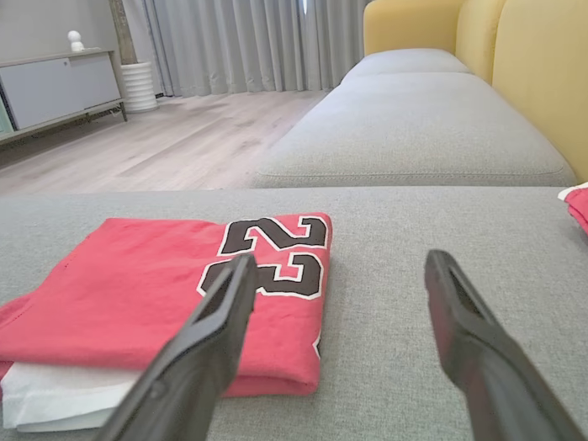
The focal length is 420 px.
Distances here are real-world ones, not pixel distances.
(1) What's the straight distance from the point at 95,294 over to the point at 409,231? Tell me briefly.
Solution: Somewhere around 24.7 cm.
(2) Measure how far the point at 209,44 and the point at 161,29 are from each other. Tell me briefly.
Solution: About 46.5 cm apart.
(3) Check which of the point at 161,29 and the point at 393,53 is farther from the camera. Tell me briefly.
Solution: The point at 161,29, I'd say.
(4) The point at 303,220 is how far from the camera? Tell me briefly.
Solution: 31.0 cm.
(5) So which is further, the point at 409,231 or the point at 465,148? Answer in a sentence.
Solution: It's the point at 465,148.
